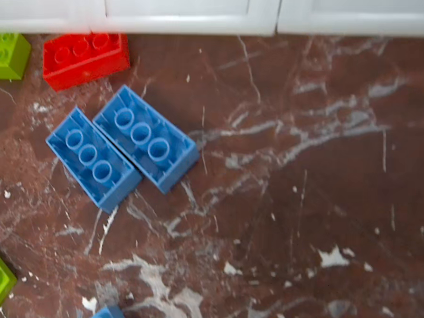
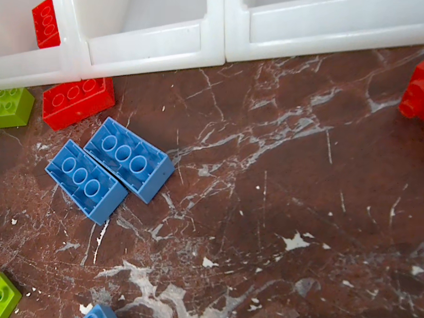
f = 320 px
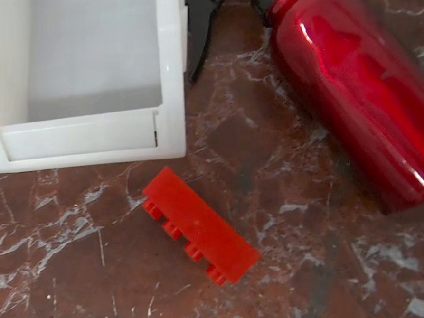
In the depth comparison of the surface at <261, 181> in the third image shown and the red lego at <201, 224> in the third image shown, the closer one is the red lego at <201, 224> in the third image shown.
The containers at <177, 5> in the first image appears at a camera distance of 20.9 cm.
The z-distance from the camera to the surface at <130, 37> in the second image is 24.7 cm.
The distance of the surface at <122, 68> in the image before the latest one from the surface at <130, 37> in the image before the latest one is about 2.2 cm.
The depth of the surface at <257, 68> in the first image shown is 23.1 cm.
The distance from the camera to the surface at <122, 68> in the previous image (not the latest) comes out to 25.2 cm.
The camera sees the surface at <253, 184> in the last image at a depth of 21.0 cm.
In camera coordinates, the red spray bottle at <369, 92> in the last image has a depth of 18.1 cm.
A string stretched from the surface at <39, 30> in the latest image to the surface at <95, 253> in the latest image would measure 16.4 cm.
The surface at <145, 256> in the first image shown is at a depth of 19.5 cm.
